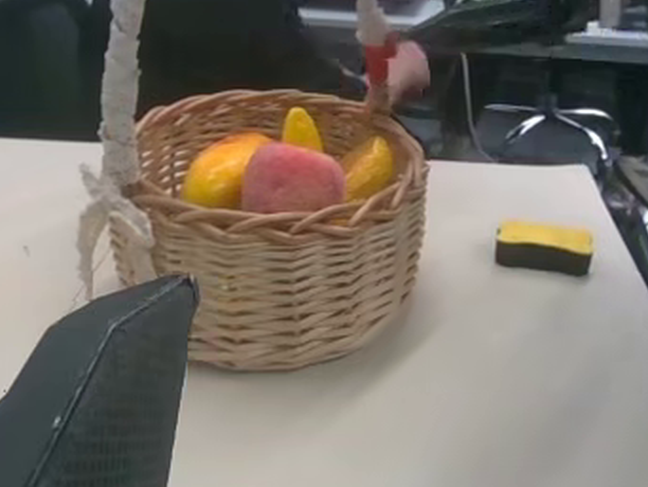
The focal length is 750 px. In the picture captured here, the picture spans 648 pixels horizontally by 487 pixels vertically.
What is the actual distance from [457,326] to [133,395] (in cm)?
42.4

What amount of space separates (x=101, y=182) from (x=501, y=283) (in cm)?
28.7

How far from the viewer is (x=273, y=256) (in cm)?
39.2

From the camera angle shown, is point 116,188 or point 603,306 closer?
point 116,188

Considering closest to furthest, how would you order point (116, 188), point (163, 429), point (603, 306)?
point (163, 429) < point (116, 188) < point (603, 306)

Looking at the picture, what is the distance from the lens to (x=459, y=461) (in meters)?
0.385

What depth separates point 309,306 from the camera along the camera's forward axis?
0.416 meters

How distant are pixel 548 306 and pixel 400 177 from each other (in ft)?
0.469

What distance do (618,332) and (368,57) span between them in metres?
0.243

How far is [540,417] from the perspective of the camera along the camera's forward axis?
41.3 centimetres

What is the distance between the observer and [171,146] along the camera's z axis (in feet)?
1.752

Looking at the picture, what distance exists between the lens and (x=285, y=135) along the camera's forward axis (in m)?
0.525

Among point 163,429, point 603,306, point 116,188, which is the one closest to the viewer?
point 163,429

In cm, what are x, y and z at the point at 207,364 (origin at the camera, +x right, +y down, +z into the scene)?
(-6.8, 7.2, 44.7)

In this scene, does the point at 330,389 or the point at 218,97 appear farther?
the point at 218,97

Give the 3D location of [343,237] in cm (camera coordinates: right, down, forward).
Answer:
(1.1, -0.3, 40.3)

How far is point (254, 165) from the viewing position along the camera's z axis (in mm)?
444

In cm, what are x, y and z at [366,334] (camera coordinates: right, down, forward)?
(2.6, 5.6, 46.0)

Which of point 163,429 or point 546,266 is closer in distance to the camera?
point 163,429

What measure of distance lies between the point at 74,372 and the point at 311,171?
37.4 cm

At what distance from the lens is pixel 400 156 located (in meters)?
0.481

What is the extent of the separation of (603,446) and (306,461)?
16.0cm

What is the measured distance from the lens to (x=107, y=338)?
7.5 cm
